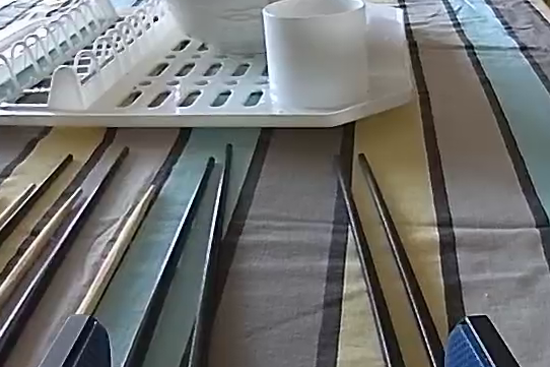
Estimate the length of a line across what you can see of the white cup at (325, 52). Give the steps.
Physical span ≈ 6.4 cm
Edges: (267, 58), (366, 48)
Span in the image = sqrt((366 - 267)^2 + (58 - 48)^2) = 100 px
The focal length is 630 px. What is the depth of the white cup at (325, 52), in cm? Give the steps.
Depth = focal length * physical span / span in the image = 630 * 6.4 / 100 = 40.3 cm
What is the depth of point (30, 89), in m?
0.479
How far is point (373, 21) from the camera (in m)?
0.567
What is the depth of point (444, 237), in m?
0.295
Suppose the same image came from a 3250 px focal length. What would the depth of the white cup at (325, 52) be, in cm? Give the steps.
Depth = focal length * physical span / span in the image = 3250 * 6.4 / 100 = 208.0 cm
